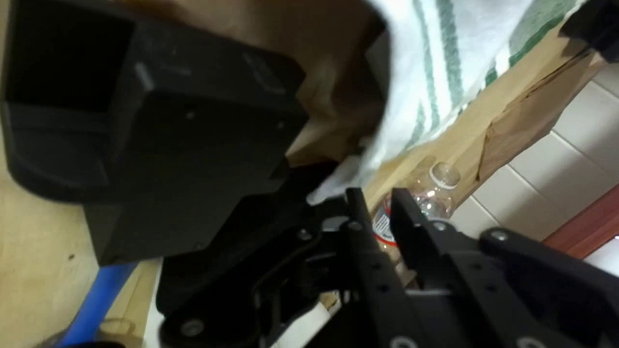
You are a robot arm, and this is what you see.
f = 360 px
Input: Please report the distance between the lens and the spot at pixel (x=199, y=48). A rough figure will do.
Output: 12 centimetres
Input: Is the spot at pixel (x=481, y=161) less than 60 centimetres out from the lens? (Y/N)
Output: Y
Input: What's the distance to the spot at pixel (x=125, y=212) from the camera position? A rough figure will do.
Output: 12 centimetres
